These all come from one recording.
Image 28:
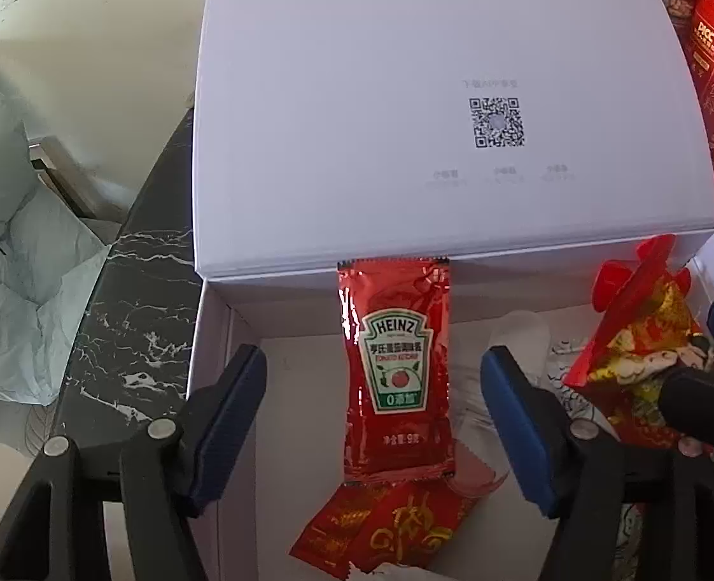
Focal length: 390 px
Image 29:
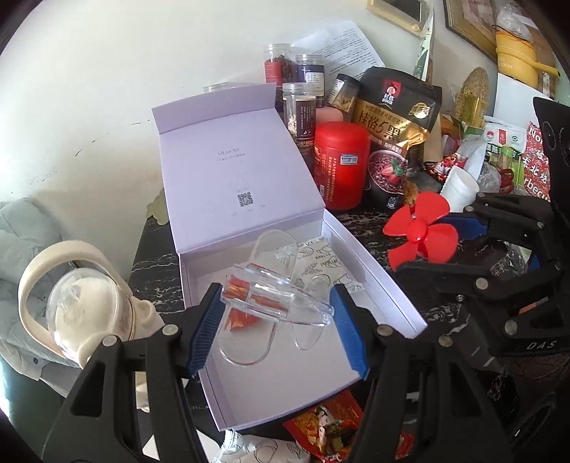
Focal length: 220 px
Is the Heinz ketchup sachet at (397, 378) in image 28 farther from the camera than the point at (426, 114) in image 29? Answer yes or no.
no
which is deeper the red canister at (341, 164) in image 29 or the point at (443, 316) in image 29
red canister at (341, 164) in image 29
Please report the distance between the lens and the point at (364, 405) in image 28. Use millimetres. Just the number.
123
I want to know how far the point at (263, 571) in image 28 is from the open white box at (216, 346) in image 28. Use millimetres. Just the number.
100
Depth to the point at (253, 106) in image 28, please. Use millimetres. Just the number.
127
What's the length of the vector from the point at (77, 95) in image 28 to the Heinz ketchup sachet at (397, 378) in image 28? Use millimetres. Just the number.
606
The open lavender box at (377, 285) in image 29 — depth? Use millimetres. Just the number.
246
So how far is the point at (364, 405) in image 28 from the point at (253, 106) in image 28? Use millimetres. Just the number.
111
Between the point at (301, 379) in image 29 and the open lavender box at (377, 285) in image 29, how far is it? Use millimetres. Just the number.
144
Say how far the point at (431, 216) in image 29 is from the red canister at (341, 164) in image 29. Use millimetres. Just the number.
257
